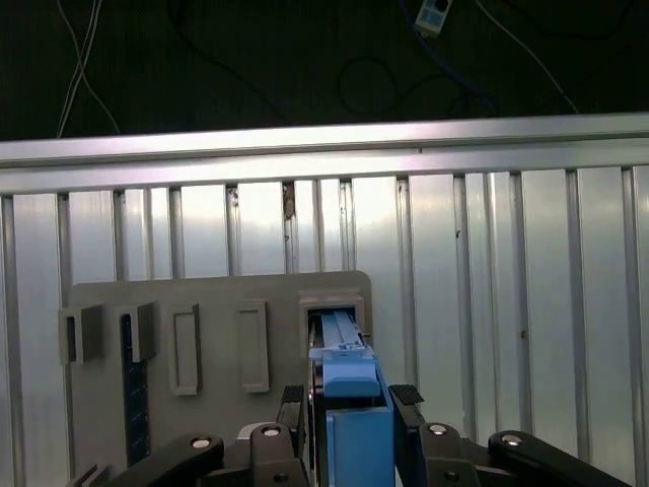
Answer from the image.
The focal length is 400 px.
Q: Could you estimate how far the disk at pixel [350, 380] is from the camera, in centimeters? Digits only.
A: 13
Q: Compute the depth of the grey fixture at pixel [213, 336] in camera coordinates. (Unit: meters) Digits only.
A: 0.27
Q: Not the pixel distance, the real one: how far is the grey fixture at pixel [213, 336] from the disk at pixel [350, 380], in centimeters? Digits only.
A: 16
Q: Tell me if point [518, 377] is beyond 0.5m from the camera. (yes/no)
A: no
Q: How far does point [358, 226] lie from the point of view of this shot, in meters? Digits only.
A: 0.28
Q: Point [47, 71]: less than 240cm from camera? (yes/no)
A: yes
